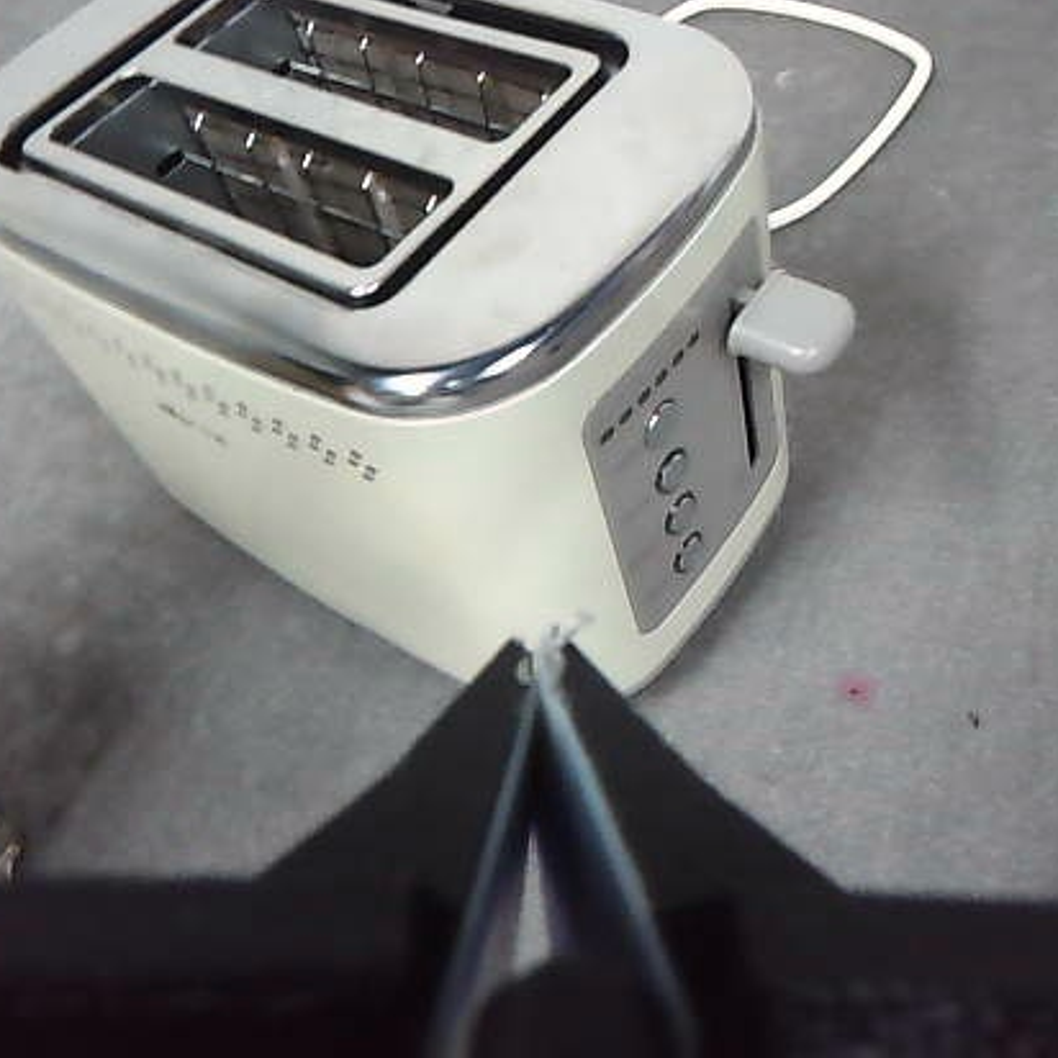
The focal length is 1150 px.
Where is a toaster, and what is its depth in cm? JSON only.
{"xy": [353, 389], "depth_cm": 26.5}
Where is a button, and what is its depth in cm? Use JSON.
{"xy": [674, 466], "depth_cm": 32.6}
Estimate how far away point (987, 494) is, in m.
0.425
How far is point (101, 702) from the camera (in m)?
0.446
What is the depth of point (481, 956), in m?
0.088
